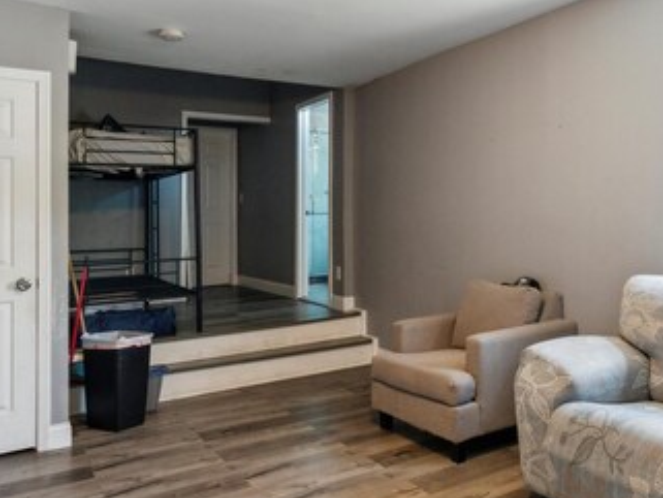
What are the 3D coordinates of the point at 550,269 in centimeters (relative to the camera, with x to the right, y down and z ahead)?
(133, 12, 340)

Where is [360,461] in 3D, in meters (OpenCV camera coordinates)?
(0.17, 1.08, 3.09)

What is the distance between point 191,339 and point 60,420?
1.11 metres

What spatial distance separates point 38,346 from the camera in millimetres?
3457

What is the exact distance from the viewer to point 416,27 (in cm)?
358

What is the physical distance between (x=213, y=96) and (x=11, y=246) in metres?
3.73

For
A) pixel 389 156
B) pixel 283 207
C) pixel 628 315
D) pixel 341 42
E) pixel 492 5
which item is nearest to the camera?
pixel 628 315

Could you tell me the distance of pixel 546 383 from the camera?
2.38m

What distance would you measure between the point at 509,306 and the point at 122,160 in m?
3.10

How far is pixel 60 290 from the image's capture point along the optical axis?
11.5 feet

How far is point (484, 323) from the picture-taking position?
3.46 metres

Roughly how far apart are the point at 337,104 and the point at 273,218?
1.74 metres

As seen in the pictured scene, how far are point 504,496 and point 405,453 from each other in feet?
2.14

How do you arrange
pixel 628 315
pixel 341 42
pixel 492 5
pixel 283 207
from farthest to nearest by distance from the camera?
pixel 283 207 → pixel 341 42 → pixel 492 5 → pixel 628 315

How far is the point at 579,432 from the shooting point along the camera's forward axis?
7.16 ft

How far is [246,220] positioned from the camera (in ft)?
24.0

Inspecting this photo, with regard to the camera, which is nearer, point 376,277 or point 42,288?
point 42,288

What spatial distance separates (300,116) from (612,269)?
157 inches

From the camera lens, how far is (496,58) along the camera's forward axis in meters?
3.69

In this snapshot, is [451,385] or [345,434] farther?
[345,434]

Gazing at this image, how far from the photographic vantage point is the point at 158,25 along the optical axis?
12.1 ft

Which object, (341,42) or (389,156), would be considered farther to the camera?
(389,156)

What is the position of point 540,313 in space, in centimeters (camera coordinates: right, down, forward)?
(122, 36, 328)
